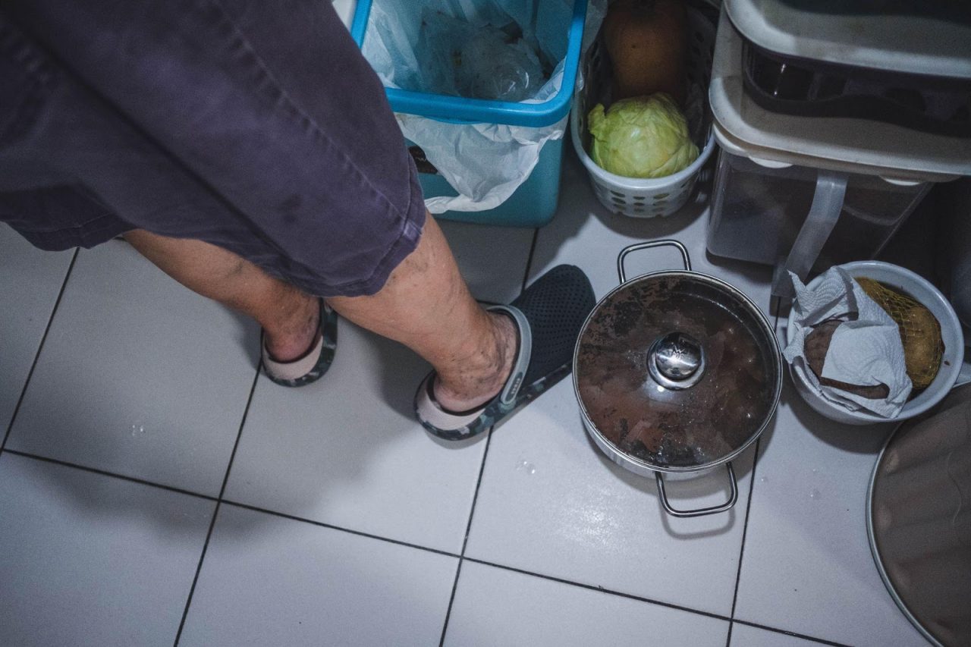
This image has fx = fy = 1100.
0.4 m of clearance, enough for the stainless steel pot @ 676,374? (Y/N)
Y.

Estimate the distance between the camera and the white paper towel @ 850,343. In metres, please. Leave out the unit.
1.3

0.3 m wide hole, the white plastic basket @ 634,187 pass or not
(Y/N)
Y.

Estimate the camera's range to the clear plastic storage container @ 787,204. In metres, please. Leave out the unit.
1.3

